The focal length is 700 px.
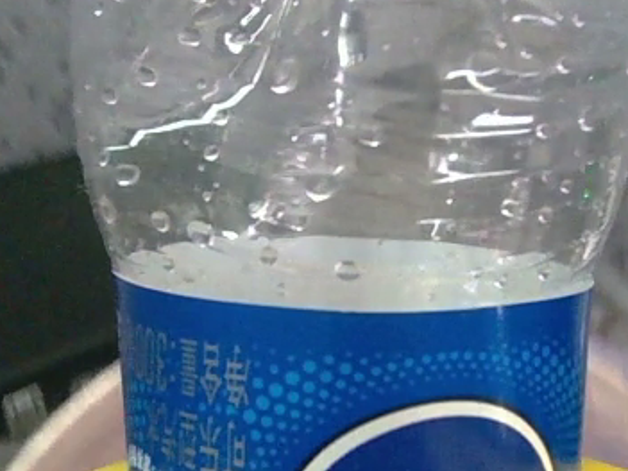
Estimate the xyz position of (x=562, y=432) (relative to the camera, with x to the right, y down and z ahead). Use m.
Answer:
(0.023, 0.018, 0.064)

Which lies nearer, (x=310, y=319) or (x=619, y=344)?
(x=310, y=319)

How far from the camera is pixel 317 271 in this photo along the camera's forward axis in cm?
6.0

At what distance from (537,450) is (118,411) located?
19.5cm

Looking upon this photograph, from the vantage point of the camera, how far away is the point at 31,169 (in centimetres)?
61.3

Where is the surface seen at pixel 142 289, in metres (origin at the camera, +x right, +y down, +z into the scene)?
(-0.015, 0.005, 0.064)

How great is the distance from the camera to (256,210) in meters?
0.07

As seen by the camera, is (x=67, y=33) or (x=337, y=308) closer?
(x=337, y=308)

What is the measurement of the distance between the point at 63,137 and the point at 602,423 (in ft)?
1.72

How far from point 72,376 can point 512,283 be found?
49.6 centimetres

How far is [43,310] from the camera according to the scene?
51.9 centimetres

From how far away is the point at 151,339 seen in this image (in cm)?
6.3

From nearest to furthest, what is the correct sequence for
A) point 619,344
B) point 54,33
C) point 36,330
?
point 36,330, point 54,33, point 619,344

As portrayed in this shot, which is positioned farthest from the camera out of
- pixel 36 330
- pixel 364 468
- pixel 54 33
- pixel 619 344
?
pixel 619 344

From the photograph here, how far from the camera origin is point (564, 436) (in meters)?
0.06

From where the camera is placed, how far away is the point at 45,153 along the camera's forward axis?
0.63 metres

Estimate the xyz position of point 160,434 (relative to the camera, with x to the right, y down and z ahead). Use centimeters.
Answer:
(-1.4, 1.8, 6.3)

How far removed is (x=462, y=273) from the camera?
2.39 inches

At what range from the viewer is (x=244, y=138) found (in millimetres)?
72

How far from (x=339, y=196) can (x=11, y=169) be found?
1.986 ft

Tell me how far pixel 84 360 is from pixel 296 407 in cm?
48.5

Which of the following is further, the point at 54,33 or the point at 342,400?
the point at 54,33

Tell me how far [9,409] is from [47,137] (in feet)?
0.81
